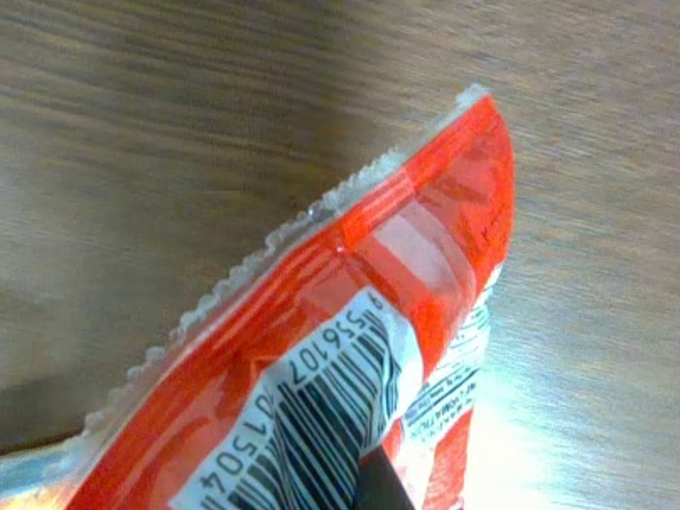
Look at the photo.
[INFO] fingertip distance (the white barcode at [292, 443]): 2 centimetres
